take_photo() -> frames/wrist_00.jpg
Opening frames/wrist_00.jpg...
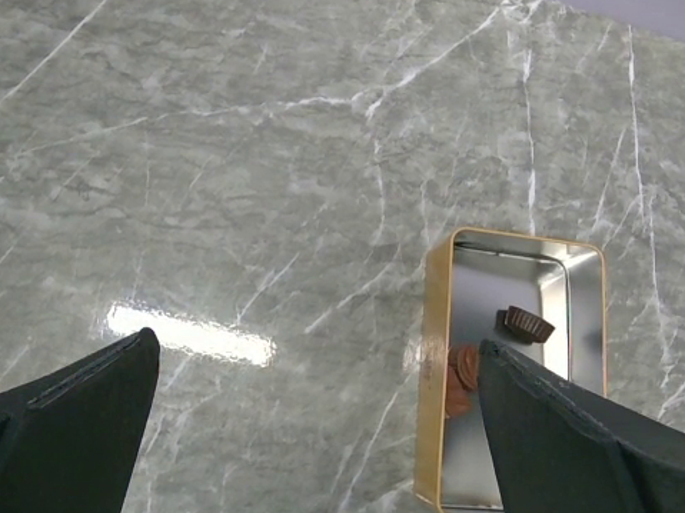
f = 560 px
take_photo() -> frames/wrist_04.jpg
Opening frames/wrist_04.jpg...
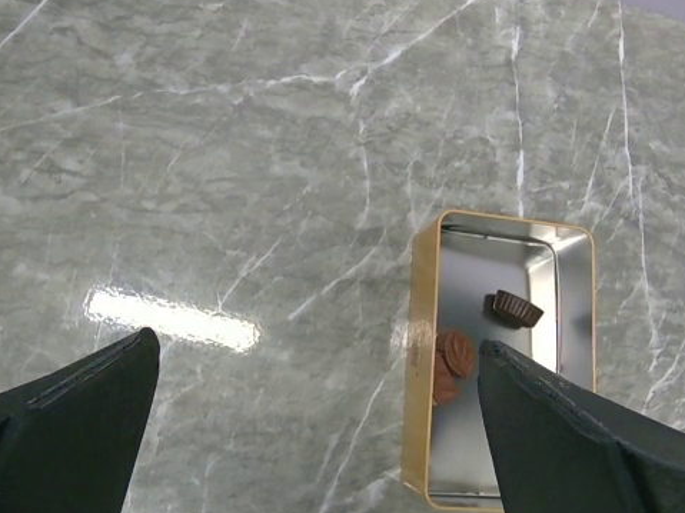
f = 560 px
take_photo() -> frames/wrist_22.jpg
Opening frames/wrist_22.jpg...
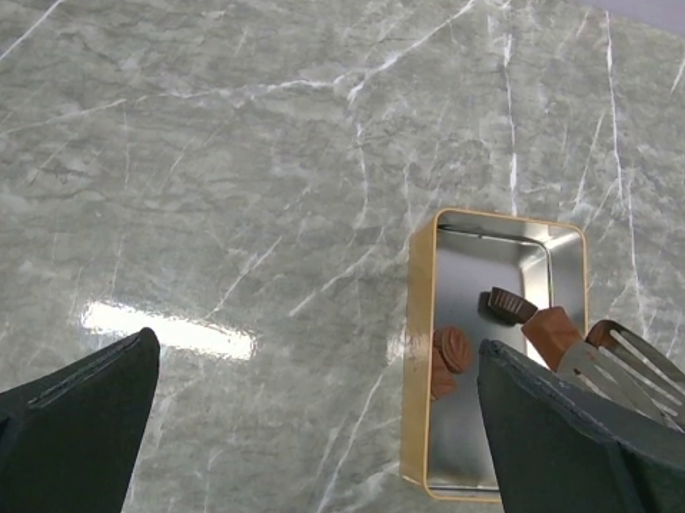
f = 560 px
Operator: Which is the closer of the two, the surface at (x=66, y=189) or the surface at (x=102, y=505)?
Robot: surface at (x=102, y=505)
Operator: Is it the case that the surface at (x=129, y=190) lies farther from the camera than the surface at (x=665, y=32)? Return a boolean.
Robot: false
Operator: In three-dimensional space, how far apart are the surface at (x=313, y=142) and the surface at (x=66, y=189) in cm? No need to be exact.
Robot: 18
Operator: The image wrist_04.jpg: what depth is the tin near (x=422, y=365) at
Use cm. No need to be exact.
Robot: 37
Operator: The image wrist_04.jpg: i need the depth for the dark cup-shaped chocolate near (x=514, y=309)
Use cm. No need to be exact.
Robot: 40
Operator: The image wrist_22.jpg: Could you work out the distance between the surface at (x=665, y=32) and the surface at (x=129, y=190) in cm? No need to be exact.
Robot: 50
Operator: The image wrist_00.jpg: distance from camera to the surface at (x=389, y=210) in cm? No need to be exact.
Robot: 43
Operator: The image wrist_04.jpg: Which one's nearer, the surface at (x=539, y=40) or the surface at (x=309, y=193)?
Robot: surface at (x=309, y=193)
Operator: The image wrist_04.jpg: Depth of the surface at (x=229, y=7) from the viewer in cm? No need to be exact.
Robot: 43
